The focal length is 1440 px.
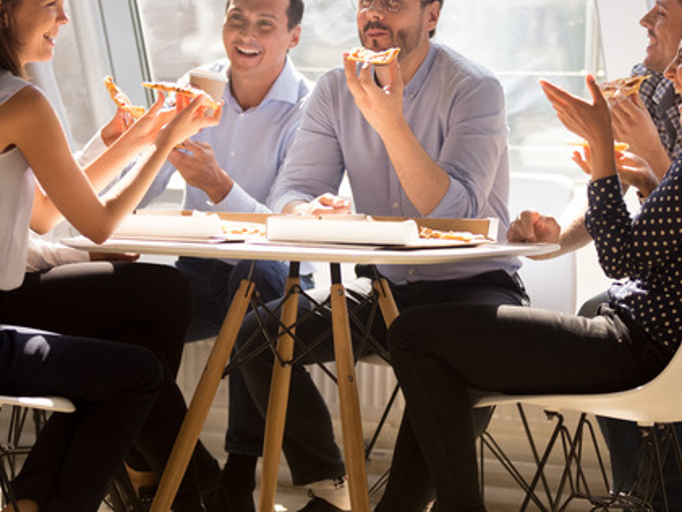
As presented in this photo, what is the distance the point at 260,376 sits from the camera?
134 inches

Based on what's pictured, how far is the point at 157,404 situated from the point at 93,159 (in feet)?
1.89

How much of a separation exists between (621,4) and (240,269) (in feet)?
4.07

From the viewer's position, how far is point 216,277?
364 centimetres

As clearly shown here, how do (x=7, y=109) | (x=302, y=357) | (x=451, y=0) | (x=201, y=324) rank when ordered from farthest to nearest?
(x=451, y=0)
(x=201, y=324)
(x=302, y=357)
(x=7, y=109)

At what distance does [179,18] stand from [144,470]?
1982mm

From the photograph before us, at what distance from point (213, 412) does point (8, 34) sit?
6.16ft

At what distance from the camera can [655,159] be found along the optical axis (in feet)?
10.1

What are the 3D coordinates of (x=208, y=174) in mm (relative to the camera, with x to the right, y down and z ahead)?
(-305, -188, 3286)

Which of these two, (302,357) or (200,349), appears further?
(200,349)

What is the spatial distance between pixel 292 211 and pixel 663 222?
3.11ft

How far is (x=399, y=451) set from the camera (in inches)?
116

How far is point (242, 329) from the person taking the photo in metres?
3.49

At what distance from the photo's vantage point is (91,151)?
10.6ft

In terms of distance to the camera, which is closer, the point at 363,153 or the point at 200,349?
the point at 363,153

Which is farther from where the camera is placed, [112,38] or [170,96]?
[112,38]

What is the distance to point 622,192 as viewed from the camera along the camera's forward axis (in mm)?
2844

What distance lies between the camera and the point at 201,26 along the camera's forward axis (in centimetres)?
461

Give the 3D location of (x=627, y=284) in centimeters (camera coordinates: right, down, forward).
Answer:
(56, 5, 282)

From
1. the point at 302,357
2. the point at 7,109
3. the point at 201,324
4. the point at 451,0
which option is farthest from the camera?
the point at 451,0

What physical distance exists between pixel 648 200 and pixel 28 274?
131 centimetres

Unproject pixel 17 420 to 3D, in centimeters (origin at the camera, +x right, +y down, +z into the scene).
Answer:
(-86, 44, 378)

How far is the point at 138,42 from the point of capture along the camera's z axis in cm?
463
